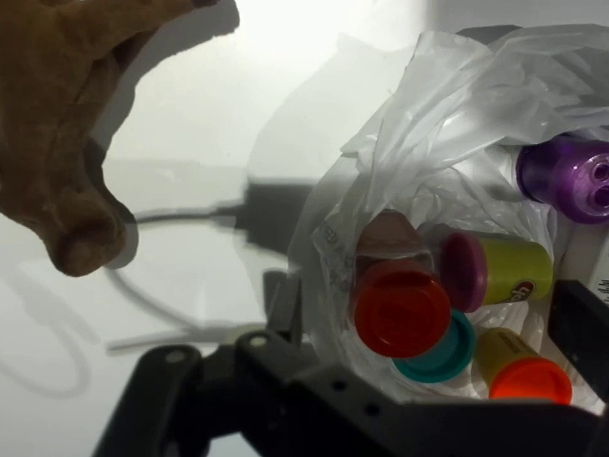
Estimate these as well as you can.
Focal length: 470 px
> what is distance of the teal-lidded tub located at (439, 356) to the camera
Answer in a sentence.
From where the picture was taken, the teal-lidded tub located at (439, 356) is about 27 centimeters away.
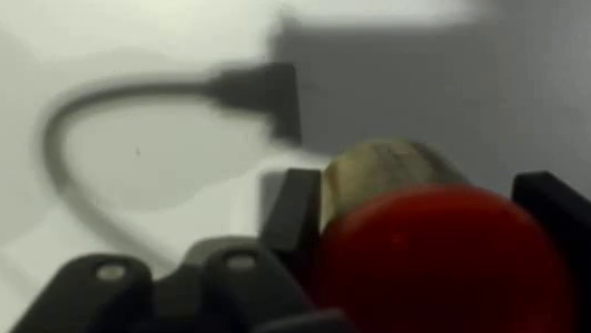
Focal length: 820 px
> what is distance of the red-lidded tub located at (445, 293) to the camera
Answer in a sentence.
From where the picture was taken, the red-lidded tub located at (445, 293) is about 14 centimeters away.
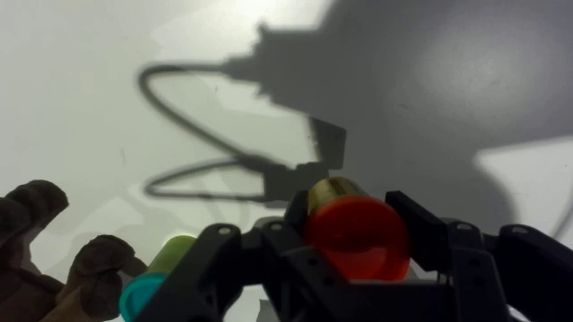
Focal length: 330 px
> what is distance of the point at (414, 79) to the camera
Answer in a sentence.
From where the picture was taken, the point at (414, 79) is about 20 centimeters away.
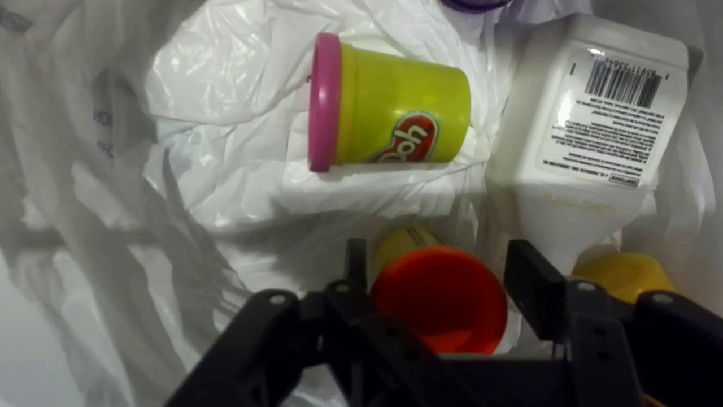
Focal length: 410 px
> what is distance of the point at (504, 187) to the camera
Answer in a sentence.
From where the picture was taken, the point at (504, 187) is about 17 centimeters away.
